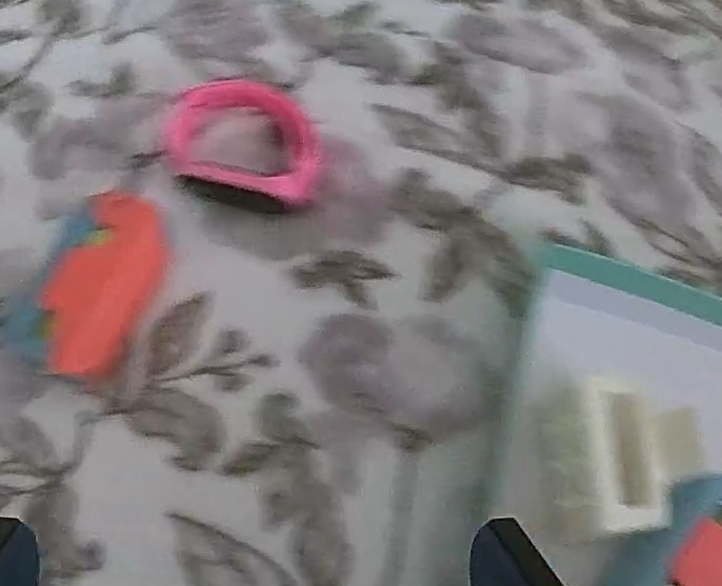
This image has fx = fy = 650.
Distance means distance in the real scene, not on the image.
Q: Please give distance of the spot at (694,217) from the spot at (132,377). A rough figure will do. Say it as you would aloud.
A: ten inches
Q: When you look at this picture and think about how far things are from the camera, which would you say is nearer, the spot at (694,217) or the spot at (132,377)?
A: the spot at (132,377)
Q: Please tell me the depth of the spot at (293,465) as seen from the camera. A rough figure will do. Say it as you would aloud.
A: eight inches
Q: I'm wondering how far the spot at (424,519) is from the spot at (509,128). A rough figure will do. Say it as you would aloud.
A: seven inches
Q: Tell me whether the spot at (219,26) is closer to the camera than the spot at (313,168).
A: nope
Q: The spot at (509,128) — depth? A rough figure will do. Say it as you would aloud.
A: eleven inches
